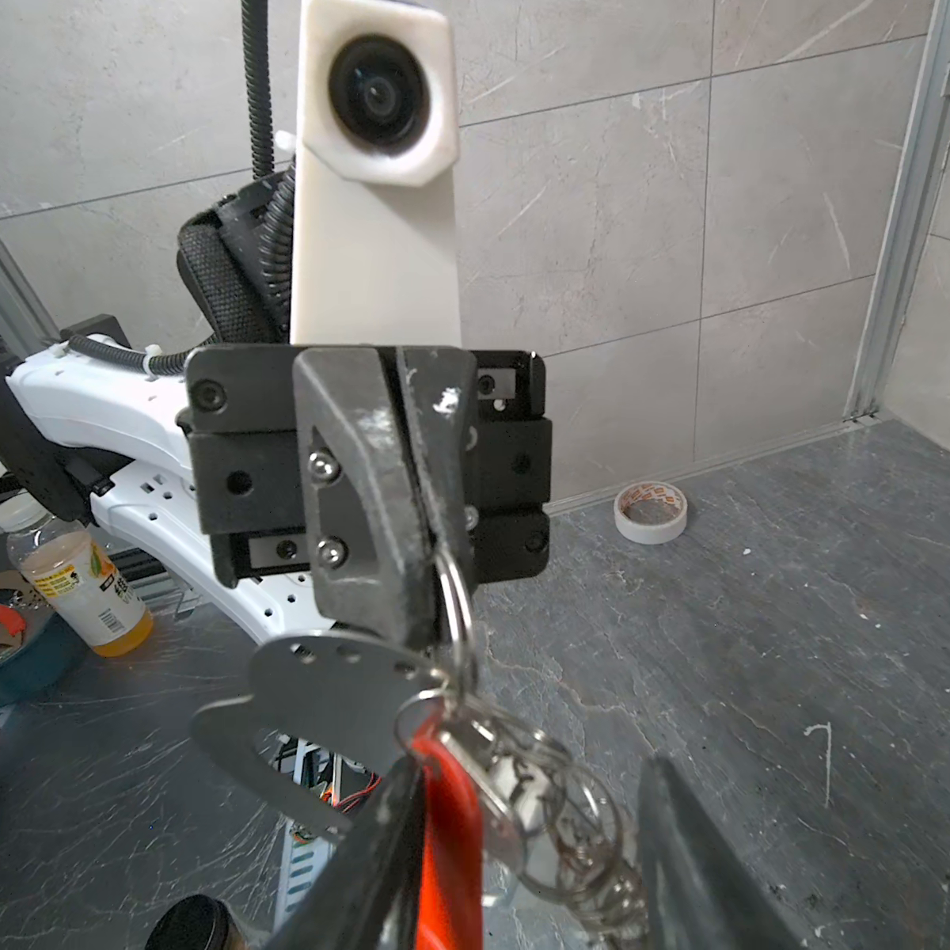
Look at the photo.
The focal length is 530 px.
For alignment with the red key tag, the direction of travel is left.
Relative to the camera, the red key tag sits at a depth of 0.088 m.
